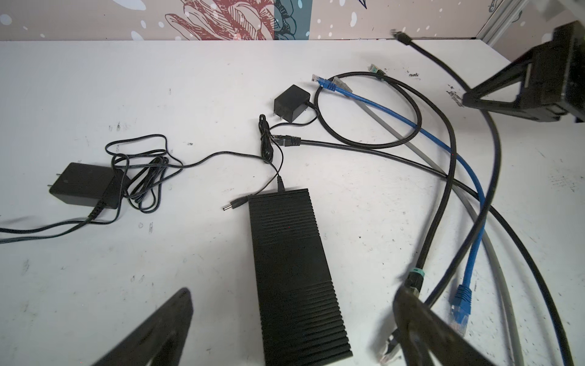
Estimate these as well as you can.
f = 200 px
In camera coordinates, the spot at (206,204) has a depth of 9 inches.
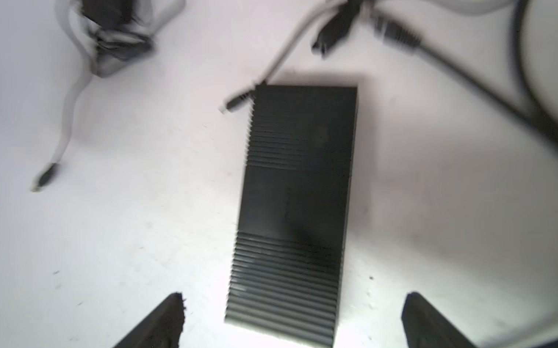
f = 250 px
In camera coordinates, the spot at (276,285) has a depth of 6 inches.
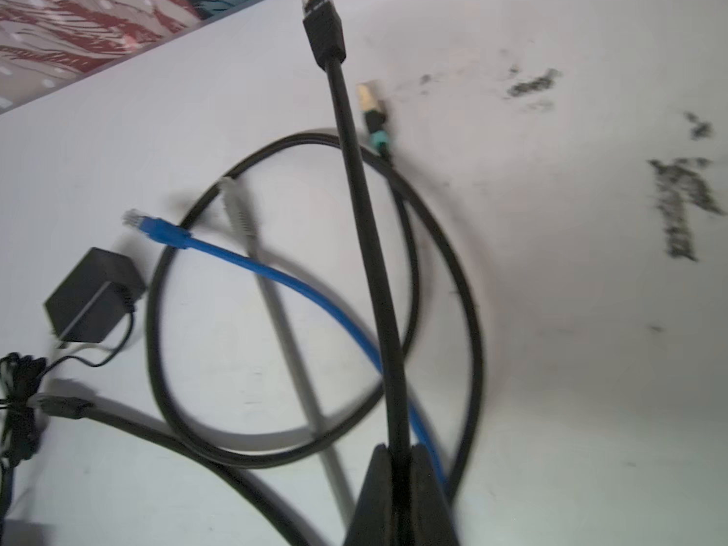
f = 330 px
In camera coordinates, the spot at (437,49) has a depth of 8 inches.
